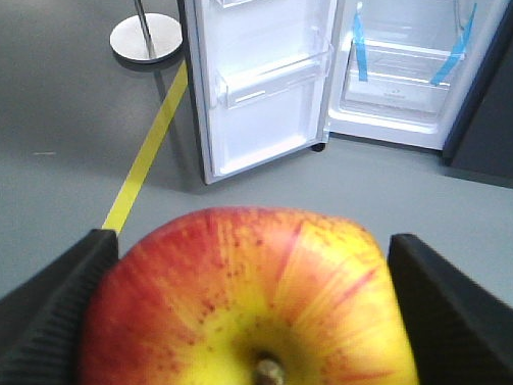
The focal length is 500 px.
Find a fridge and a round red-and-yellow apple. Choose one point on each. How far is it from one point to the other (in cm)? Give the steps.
Fridge: pixel (351, 25), depth ≈ 132.8 cm
Round red-and-yellow apple: pixel (238, 305), depth ≈ 9.0 cm
Difference across the image ≈ 42.2 cm
Depth difference = 132.8 − 9.0 = 123.8 cm
Total distance = √(difference across the image² + depth difference²) = √(42.2² + 123.8²) = 130.8 cm
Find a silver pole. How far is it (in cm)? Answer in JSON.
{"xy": [142, 17], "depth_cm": 182.8}
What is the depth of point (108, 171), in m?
1.531
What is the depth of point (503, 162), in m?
1.423
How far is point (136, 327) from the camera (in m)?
0.088
